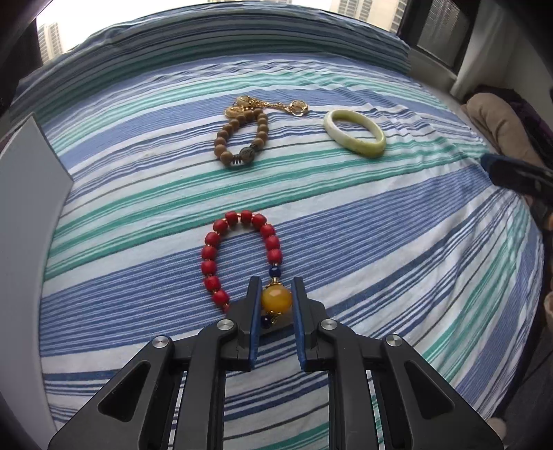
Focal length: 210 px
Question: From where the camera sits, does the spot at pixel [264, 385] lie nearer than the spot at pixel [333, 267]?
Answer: Yes

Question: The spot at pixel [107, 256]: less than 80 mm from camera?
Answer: No

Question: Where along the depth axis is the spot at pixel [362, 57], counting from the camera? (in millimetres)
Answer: Roughly 424 mm

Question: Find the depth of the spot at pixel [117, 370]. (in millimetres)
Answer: Roughly 86 mm

